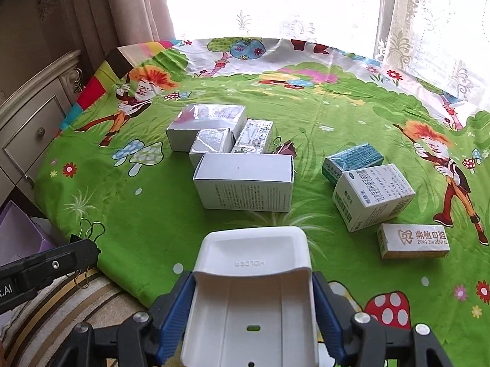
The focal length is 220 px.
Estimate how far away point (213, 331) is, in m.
0.10
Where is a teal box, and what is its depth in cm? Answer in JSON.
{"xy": [355, 162], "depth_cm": 19.8}
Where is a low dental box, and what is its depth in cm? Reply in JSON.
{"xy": [415, 241], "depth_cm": 15.8}
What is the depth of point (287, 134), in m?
0.28
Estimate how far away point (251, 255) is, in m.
0.11
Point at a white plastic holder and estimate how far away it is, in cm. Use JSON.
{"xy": [249, 309], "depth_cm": 10.1}
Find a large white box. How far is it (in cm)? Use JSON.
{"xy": [245, 186], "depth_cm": 18.0}
